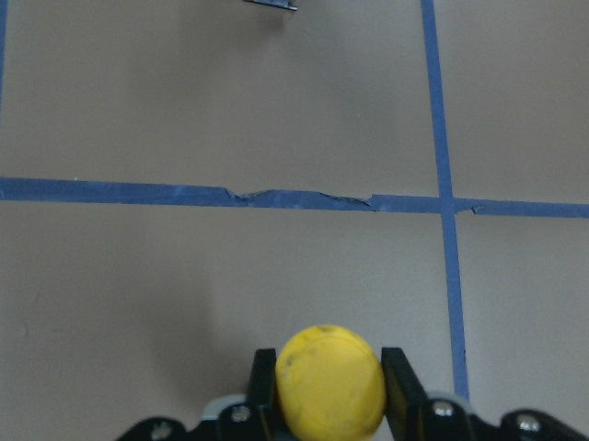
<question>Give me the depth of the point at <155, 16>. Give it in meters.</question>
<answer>around 0.216 meters</answer>
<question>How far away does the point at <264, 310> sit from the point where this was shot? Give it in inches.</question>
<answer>around 8.5 inches</answer>
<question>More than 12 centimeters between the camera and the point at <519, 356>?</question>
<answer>yes</answer>
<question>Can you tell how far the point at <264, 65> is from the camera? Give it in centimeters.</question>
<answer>around 23.3 centimeters</answer>
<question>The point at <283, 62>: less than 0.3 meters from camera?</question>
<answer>yes</answer>
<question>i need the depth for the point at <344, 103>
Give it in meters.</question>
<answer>around 0.247 meters</answer>
